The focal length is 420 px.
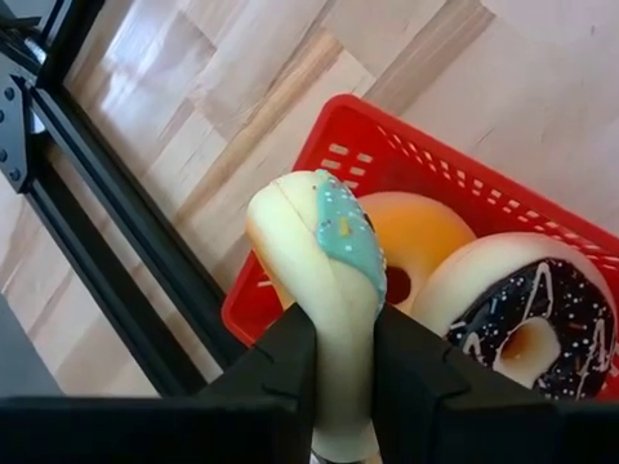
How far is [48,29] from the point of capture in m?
0.28

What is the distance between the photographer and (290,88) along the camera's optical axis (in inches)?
8.96

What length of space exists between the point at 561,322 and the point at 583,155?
7.6cm

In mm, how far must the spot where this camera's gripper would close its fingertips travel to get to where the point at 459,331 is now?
50

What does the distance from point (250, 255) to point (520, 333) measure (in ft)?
0.36

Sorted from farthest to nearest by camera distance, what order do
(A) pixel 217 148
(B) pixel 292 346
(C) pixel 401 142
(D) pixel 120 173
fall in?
(D) pixel 120 173 > (A) pixel 217 148 > (C) pixel 401 142 > (B) pixel 292 346

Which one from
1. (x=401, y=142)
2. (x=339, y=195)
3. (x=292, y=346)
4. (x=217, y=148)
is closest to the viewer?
(x=292, y=346)

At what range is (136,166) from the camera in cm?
28.0

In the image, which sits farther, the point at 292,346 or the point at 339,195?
the point at 339,195

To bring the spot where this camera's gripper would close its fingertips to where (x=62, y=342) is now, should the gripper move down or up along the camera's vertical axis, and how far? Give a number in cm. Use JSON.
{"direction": "down", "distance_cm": 6.9}

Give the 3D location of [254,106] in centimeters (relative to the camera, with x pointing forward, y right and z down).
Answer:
(23.8, -3.1, -7.2)

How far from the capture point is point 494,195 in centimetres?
16.9

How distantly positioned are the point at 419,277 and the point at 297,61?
0.14 metres

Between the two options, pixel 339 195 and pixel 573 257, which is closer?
pixel 339 195

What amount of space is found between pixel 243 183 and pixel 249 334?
0.09 meters

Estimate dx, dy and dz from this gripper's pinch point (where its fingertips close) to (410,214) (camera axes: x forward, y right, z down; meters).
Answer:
(0.052, 0.031, -0.027)

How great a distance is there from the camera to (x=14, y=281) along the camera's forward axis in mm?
351

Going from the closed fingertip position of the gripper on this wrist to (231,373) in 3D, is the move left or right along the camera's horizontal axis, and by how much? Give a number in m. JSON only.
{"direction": "left", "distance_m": 0.020}

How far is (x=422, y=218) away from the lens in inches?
6.37

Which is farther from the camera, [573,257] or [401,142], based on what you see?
[401,142]

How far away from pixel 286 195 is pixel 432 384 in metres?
0.06

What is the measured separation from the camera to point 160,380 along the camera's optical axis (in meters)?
0.26

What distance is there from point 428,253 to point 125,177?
0.21m

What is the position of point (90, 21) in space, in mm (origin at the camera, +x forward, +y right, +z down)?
(281, -150, -144)

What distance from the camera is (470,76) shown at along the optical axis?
19.1 centimetres

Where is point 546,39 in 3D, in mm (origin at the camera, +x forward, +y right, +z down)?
(177, 100, -81)

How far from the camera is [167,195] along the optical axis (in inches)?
10.67
